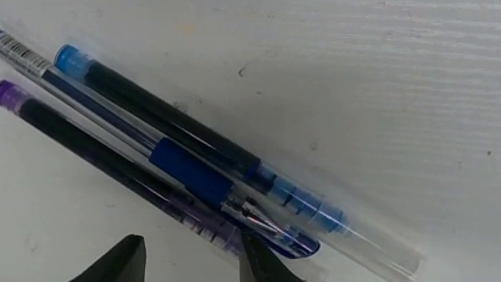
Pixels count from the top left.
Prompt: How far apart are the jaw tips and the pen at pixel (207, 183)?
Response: 2.5 cm from the fingertips.

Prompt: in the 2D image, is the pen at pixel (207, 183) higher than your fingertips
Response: Yes.

